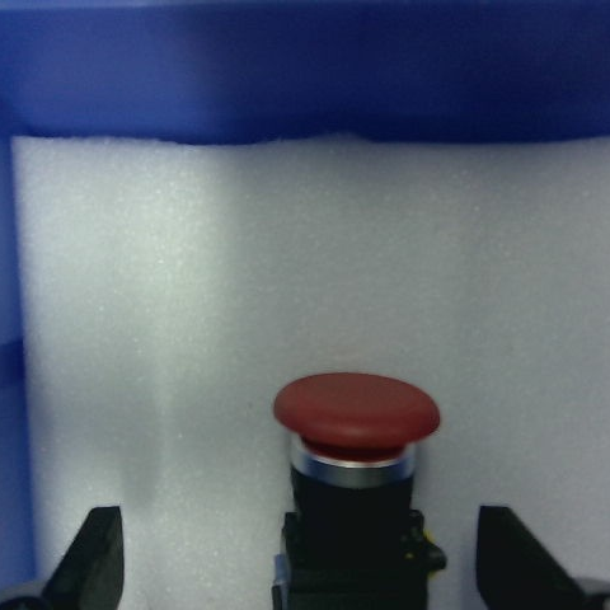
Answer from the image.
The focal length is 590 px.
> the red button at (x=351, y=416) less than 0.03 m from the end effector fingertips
No.
